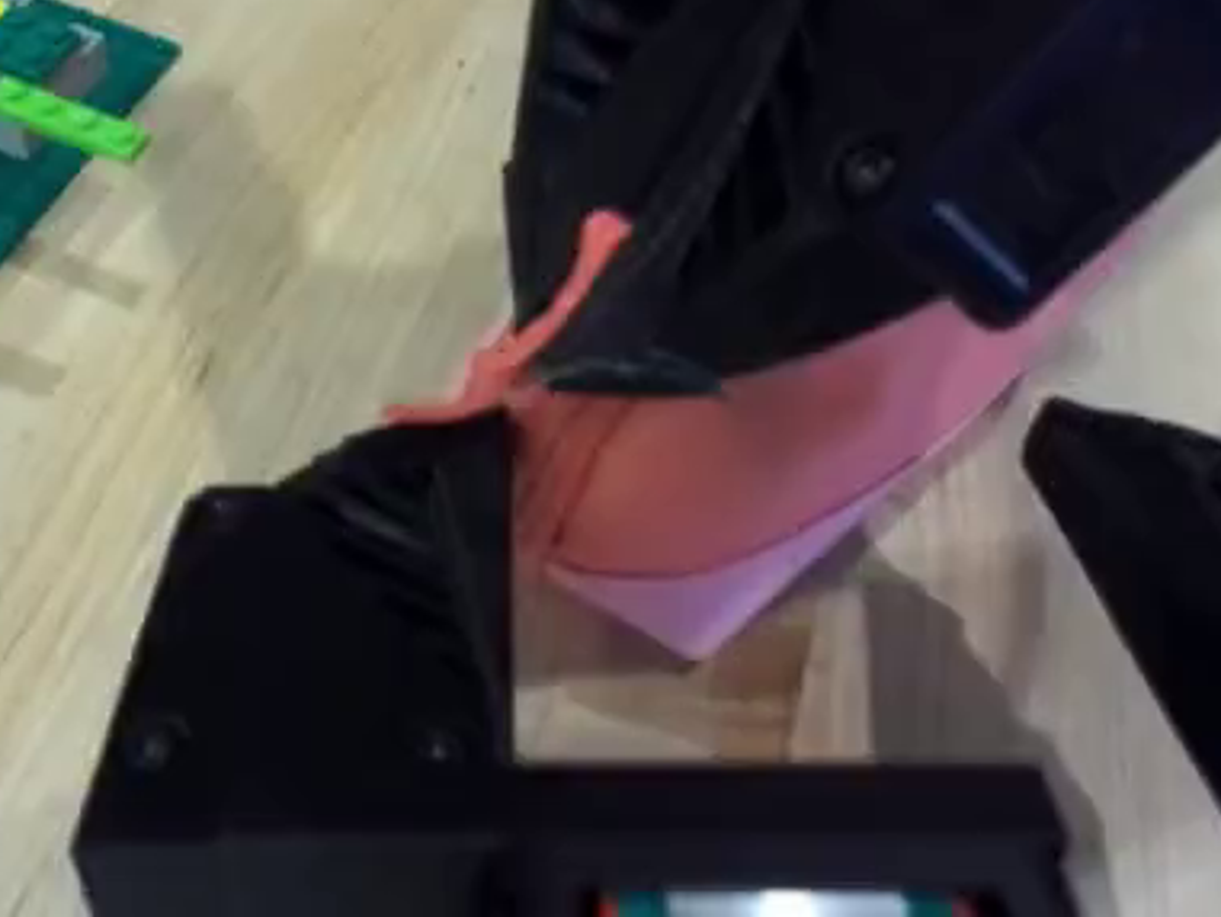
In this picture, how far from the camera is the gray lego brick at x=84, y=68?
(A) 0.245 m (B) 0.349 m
A
